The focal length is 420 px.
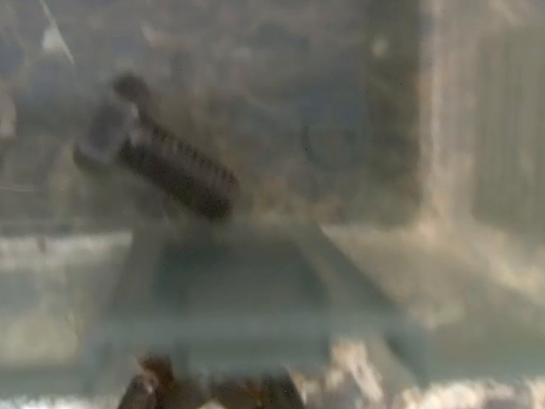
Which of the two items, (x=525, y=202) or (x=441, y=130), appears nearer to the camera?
(x=525, y=202)

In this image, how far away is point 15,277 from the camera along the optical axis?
0.085 m

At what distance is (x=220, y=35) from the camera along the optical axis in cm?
8.9

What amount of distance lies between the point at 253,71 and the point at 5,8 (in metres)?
0.056

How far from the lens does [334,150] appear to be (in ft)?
0.321

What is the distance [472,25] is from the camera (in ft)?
0.287

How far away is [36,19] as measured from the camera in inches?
3.18

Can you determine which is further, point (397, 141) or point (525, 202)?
point (397, 141)

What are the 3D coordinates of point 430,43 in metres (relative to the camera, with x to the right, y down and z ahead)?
(0.034, -0.034, 0.097)

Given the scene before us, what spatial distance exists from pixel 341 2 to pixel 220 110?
0.116 ft

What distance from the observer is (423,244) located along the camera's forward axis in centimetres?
10.2

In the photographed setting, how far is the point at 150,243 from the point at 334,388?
5.6cm

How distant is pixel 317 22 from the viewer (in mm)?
92

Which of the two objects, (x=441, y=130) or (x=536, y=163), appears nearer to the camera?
(x=536, y=163)

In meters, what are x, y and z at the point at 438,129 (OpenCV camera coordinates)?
(0.036, -0.016, 0.099)

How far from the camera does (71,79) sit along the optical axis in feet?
0.277

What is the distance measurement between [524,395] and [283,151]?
0.084 meters

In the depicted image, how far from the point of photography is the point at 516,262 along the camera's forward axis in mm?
81

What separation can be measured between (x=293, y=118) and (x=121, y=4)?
45mm

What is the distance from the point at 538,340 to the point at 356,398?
0.059 metres

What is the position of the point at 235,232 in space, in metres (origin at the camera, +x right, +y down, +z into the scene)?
(-0.009, 0.006, 0.096)
